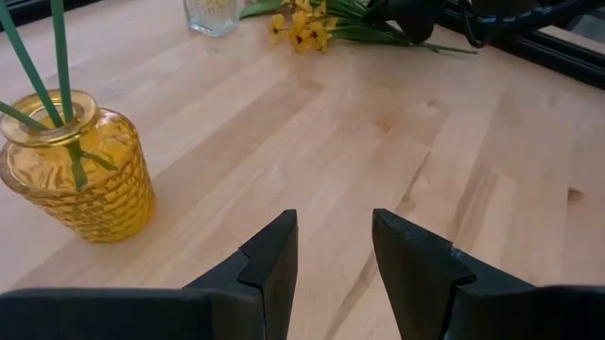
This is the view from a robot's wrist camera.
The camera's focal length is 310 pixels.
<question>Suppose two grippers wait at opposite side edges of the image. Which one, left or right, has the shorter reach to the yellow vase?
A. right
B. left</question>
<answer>B</answer>
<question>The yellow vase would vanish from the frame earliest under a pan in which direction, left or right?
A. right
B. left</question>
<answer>A</answer>
